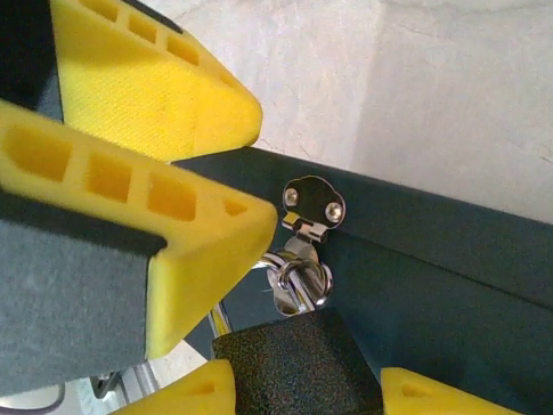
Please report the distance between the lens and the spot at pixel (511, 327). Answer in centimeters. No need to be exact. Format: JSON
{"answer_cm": 8}
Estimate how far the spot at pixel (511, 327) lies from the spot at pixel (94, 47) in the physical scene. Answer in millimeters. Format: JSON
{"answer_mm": 119}
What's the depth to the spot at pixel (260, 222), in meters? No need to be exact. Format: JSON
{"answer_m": 0.10}
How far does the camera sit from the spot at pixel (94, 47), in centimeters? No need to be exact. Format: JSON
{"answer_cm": 12}
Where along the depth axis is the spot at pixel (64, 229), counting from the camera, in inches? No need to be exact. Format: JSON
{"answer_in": 3}
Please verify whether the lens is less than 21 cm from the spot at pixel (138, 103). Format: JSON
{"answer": true}
